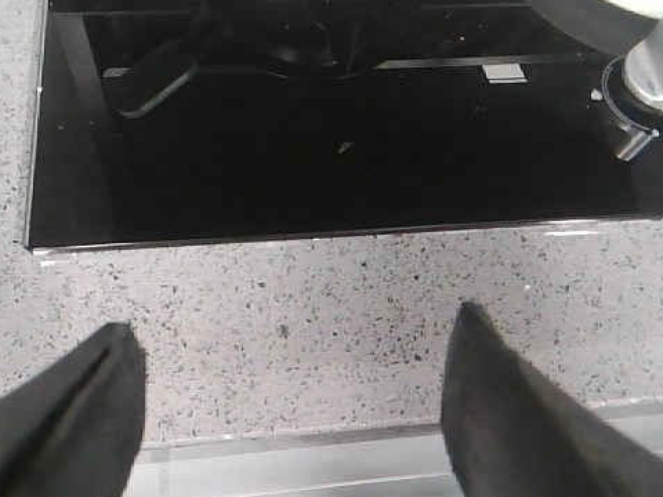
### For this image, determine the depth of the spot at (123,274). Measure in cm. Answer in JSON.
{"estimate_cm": 29.8}

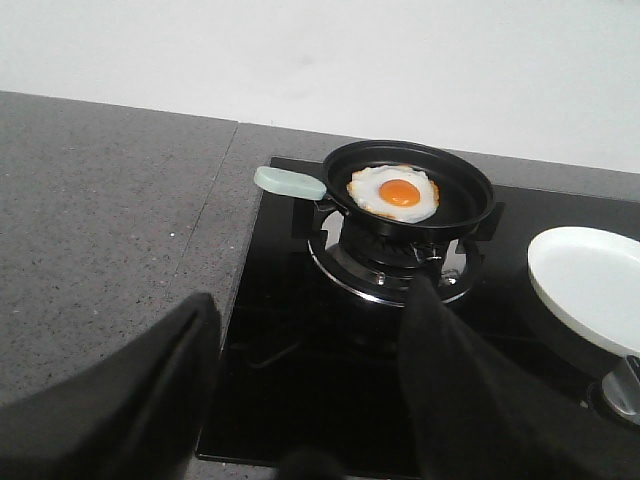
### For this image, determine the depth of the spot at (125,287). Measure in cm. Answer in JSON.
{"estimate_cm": 43.5}

